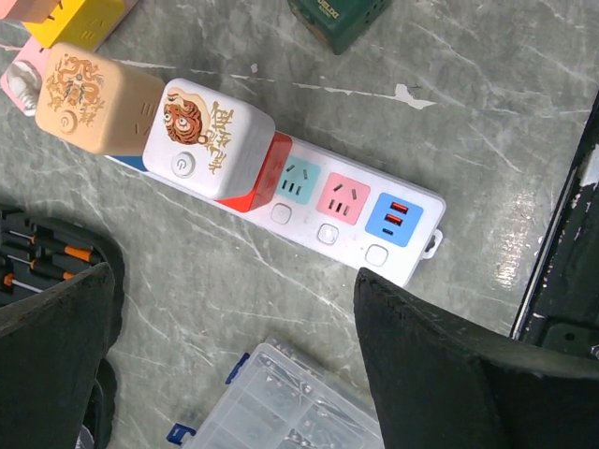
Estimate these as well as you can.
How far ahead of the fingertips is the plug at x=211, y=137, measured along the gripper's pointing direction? 97 mm forward.
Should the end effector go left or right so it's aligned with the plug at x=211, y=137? The plug at x=211, y=137? left.
